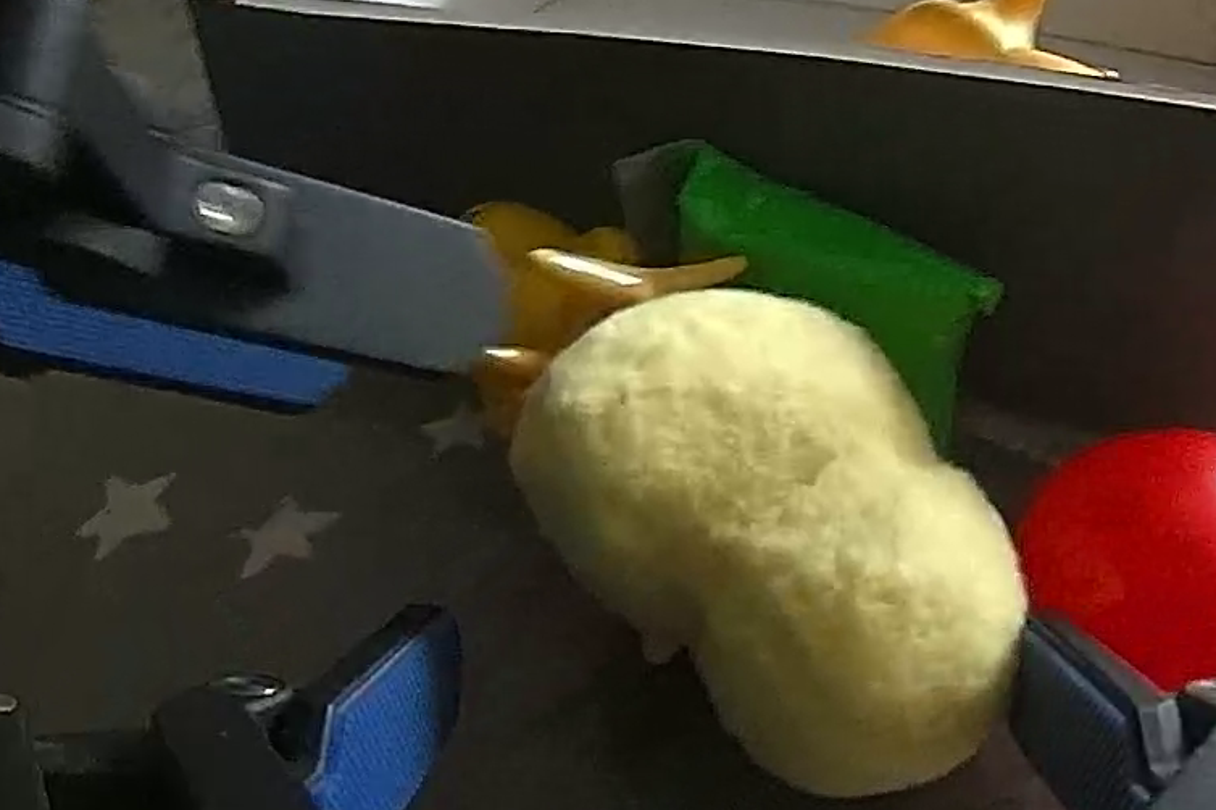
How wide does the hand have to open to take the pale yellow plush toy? Around 0.050 m
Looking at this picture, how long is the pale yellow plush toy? Around 0.076 m
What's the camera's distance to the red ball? Around 0.169 m
